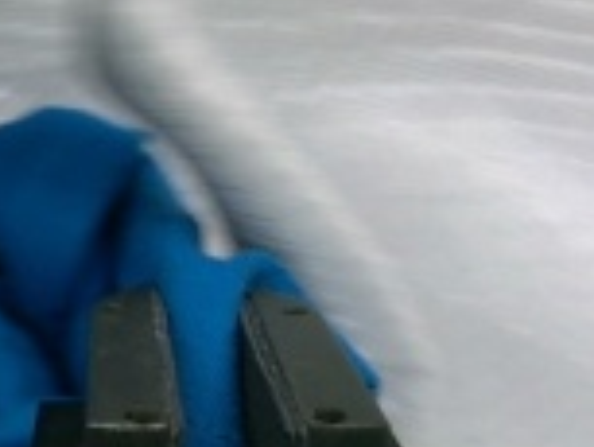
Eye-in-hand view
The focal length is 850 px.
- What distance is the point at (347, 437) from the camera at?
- About 7.5cm.
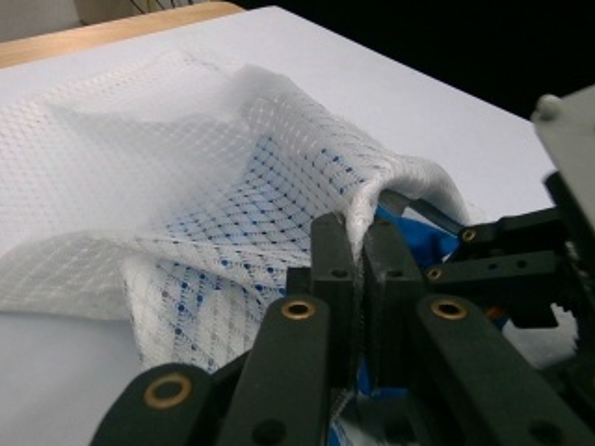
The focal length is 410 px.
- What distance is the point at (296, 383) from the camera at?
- About 5.6cm.
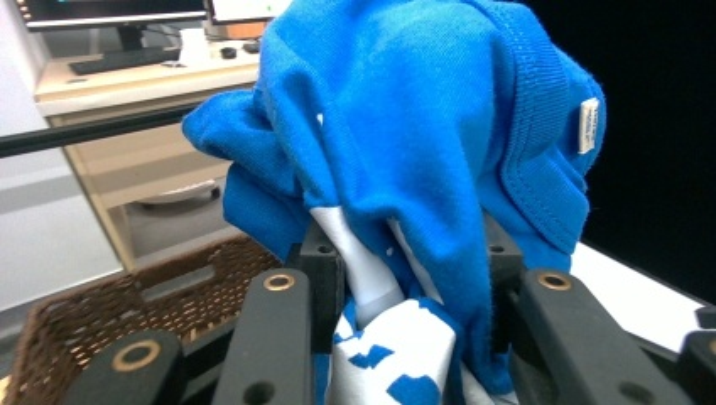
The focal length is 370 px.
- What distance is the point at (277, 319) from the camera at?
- About 6.2cm.
